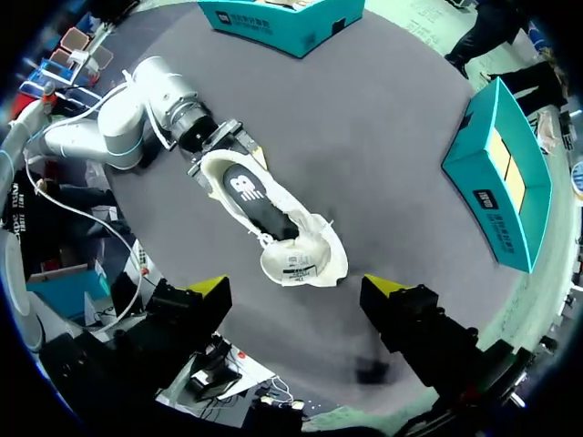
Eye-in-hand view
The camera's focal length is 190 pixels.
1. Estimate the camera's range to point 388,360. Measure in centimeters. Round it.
about 32 centimeters
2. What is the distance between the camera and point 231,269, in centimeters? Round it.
about 36 centimeters
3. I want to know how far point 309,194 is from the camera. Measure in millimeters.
about 347 millimeters
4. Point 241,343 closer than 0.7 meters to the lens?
yes
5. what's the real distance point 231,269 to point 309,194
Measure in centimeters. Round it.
about 21 centimeters
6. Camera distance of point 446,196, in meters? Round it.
about 0.32 meters
